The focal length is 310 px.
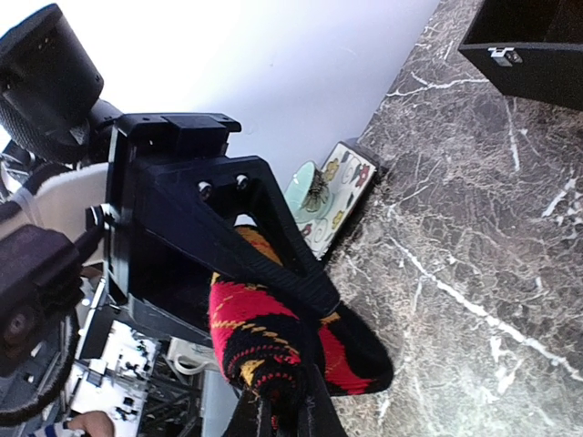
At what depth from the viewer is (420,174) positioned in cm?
35.3

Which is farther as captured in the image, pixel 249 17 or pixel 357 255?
pixel 249 17

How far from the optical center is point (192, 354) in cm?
69.0

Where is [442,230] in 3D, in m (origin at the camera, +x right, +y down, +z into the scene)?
(0.159, 0.012, 0.284)

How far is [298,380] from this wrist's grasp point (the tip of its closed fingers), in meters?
0.03

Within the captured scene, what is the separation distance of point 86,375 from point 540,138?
152.07 inches

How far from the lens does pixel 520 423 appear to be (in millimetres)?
129

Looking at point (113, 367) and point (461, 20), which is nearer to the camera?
point (461, 20)

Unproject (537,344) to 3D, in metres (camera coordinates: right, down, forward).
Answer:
(0.169, 0.083, 0.147)

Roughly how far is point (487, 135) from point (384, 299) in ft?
0.68

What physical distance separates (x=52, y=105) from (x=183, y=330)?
12.8cm

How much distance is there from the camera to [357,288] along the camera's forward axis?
37.9cm

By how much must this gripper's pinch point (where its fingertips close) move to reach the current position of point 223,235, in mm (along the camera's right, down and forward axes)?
(-20, -47, 8)

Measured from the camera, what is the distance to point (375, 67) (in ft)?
1.80

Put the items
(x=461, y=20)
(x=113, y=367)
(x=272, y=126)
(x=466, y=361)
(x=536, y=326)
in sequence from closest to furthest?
(x=536, y=326), (x=466, y=361), (x=461, y=20), (x=272, y=126), (x=113, y=367)

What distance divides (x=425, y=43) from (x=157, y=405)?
3.75 m

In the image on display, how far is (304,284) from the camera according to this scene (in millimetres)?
108

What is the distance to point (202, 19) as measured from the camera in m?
0.49

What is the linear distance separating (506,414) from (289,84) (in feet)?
1.94

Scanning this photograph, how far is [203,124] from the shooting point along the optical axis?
0.13 m

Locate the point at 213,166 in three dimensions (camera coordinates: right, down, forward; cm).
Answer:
(-2.8, -2.1, 12.1)

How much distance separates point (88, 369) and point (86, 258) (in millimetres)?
3706

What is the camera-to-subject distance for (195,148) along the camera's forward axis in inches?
4.96

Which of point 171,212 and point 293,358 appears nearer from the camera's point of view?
point 293,358

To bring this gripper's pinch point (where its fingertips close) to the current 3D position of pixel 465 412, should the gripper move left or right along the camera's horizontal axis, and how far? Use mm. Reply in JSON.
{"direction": "right", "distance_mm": 134}

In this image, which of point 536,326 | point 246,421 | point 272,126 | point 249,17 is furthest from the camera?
point 272,126

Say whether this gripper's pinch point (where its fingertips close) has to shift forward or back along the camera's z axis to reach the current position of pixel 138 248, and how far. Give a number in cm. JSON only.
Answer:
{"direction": "forward", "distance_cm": 2.4}
